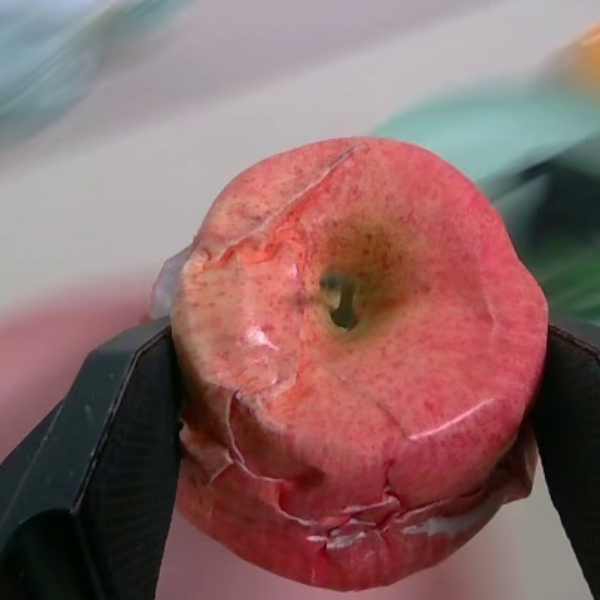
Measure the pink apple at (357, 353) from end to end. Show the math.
Physical size ≈ 7.0 cm
Endpoints: (340, 139), (377, 585)
Apparent size = √((377 - 340)² + (585 - 139)²) = 448 px
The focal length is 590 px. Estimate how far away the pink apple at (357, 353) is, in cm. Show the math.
Depth = focal length × physical size / apparent size = 590 × 7.0 / 448 = 9.2 cm
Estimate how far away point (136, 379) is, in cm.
7.5
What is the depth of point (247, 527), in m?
0.083
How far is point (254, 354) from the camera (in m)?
0.081
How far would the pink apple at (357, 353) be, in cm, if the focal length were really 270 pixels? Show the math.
Depth = focal length × physical size / apparent size = 270 × 7.0 / 448 = 4.2 cm
